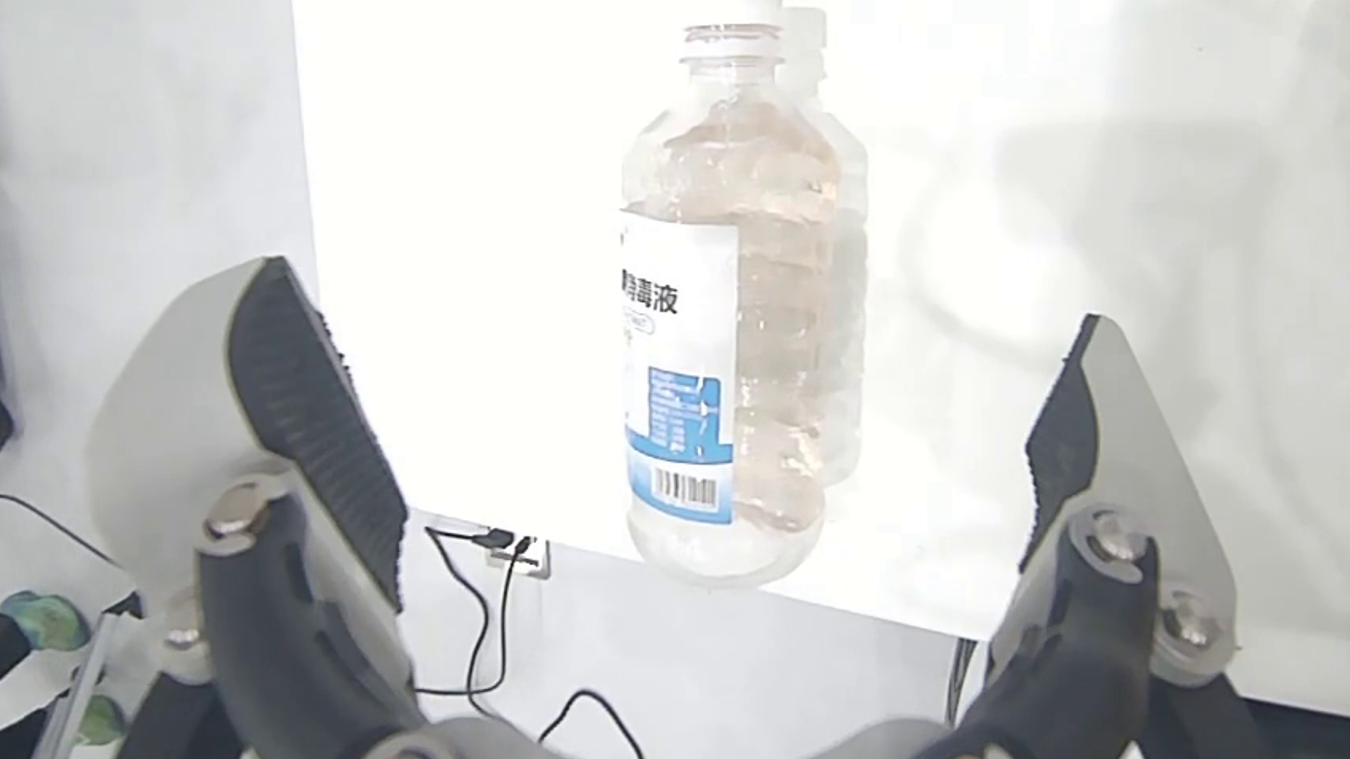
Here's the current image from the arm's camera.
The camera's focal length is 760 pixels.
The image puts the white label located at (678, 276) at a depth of 0.21 m.
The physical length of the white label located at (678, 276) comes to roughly 0.09 m.
